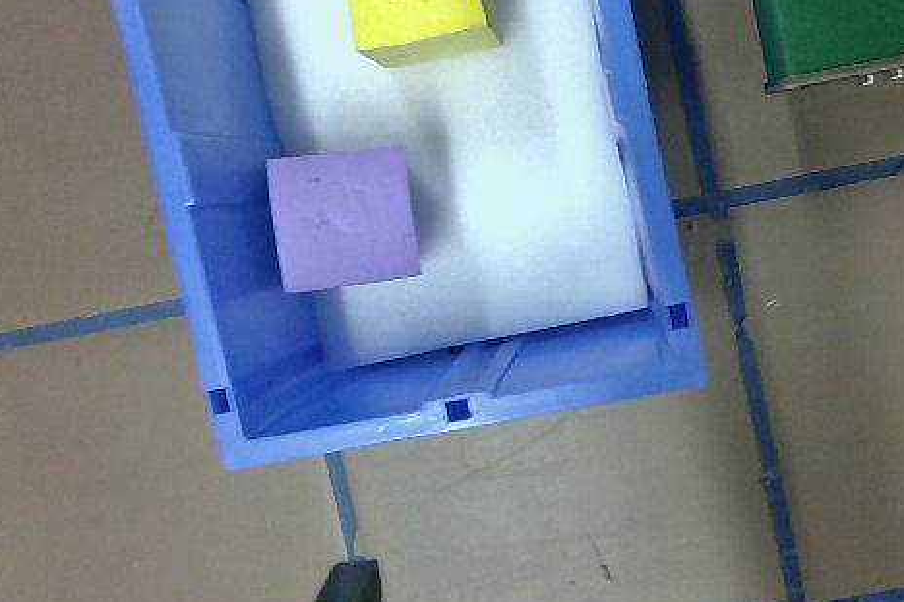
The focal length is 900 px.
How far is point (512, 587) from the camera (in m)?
0.511
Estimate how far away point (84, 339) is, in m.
0.511
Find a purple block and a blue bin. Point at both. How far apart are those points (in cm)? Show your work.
Purple block: pixel (345, 227), depth: about 40.2 cm
Blue bin: pixel (279, 407), depth: about 40.4 cm
Gap across the image: about 8.6 cm
Depth gap = 40.4 - 40.2 = 0.2 cm
Total distance = sqrt(gap across the image^2 + depth gap^2) = sqrt(8.6^2 + 0.2^2) = 8.6 cm
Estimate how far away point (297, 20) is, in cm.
46.2
